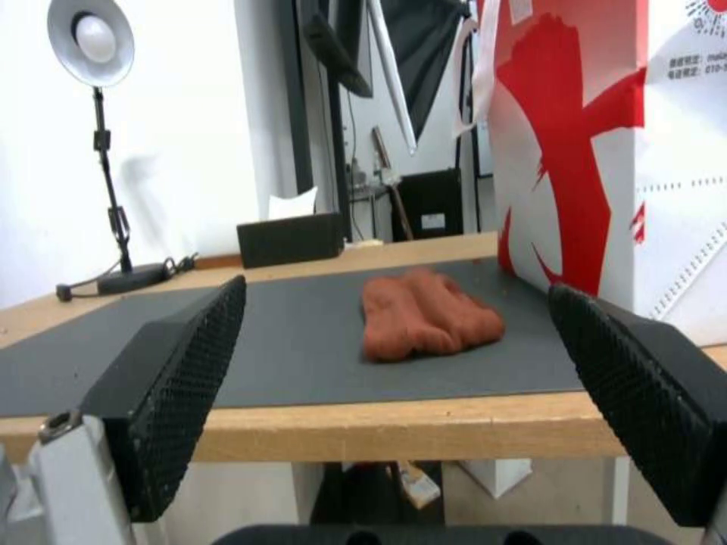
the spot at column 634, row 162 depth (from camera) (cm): 27.7
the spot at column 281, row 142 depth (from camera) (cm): 109.1
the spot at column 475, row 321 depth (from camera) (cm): 33.7
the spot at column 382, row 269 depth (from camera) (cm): 68.8
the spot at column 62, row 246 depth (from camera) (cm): 104.8
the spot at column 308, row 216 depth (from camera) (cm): 83.4
